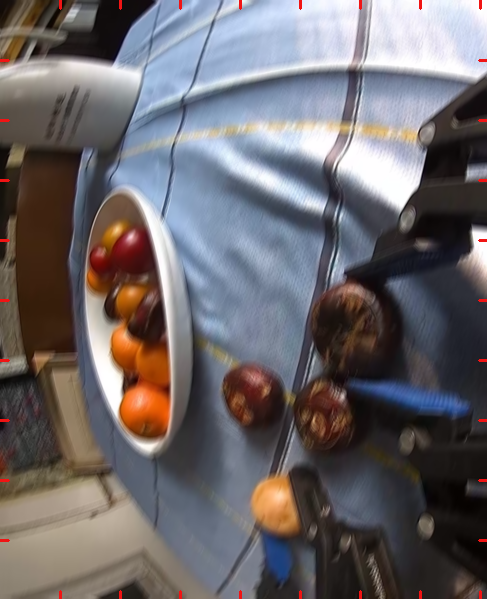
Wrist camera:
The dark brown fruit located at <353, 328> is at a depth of 11 centimetres.
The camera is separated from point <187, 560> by 33 centimetres.
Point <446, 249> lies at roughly 6 centimetres from the camera.
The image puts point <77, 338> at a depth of 57 centimetres.
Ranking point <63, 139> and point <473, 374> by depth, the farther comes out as point <63, 139>.
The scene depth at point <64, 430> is 109 centimetres.
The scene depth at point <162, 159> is 25 centimetres.
